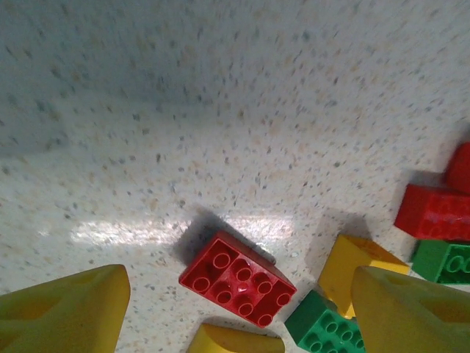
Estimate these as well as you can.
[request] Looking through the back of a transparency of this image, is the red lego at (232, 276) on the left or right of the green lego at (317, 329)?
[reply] right
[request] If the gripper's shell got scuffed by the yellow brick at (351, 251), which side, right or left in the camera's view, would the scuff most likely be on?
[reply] right
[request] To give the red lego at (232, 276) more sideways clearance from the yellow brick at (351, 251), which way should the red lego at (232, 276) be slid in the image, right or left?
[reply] left
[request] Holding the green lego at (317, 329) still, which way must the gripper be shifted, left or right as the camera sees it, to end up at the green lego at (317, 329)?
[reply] right
